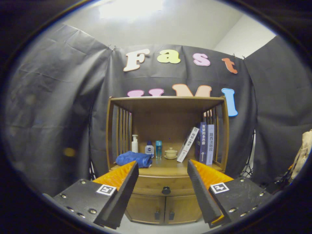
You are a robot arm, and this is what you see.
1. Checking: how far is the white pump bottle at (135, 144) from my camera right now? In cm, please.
roughly 67.0 centimeters
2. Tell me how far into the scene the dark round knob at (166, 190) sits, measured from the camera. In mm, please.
roughly 332 millimeters
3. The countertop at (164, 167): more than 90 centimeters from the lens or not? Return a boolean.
false
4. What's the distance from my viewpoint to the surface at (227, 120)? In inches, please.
roughly 15.6 inches
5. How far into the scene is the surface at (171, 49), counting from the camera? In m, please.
roughly 0.997 meters
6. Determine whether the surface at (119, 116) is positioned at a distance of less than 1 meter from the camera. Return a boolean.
true
